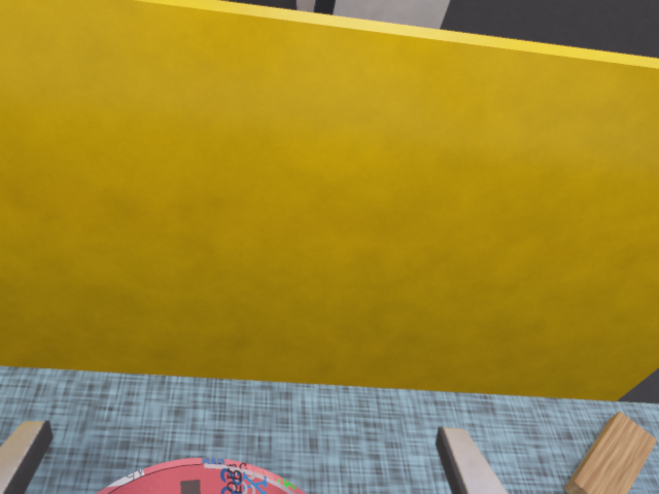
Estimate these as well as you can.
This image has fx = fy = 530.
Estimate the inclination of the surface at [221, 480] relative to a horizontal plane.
59°.
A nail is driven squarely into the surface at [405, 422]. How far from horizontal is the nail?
90°.
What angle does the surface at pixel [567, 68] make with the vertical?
0°.
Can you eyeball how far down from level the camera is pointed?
45°.
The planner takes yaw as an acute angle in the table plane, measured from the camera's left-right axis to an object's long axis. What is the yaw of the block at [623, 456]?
47°.
